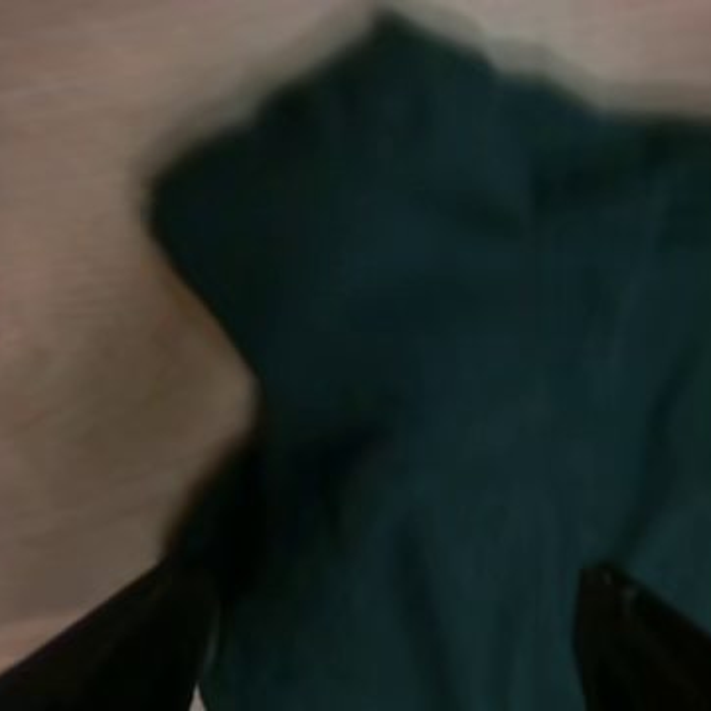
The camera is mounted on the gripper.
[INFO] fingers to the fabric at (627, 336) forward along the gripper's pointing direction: 20 cm.
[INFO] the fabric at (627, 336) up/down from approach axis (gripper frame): 5 cm down.
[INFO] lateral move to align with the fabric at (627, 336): 11 cm right.
